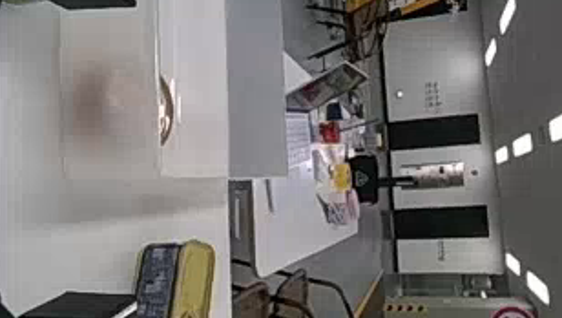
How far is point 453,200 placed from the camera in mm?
7575

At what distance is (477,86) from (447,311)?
4392mm

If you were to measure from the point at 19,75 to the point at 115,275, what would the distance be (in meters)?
0.175

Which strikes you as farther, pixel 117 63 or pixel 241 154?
pixel 241 154

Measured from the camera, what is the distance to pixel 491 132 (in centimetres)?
717.7

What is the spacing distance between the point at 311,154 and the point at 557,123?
4.377 metres

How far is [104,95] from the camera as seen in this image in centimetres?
29.9

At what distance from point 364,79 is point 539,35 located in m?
4.853

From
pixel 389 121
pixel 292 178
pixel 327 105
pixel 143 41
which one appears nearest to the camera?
pixel 143 41

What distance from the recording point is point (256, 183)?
0.902 metres

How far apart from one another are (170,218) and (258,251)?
1.543 ft

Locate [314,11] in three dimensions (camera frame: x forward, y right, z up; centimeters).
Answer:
(419.5, 36.7, 158.0)

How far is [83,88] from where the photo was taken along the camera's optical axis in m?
0.308

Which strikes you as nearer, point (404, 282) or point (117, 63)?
point (117, 63)

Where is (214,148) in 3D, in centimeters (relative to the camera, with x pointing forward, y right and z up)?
(52.2, -8.4, 1.3)

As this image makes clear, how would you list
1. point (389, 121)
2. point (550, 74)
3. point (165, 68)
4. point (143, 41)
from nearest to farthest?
1. point (143, 41)
2. point (165, 68)
3. point (550, 74)
4. point (389, 121)

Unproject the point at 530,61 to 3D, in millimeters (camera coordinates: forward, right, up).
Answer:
(5069, 3442, 1353)

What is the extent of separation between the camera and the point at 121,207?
0.370 metres

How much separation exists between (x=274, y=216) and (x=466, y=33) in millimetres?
7709

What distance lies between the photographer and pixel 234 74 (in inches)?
22.22

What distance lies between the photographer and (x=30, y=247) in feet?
0.953

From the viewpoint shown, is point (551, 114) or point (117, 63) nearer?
point (117, 63)

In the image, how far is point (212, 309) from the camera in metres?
0.497
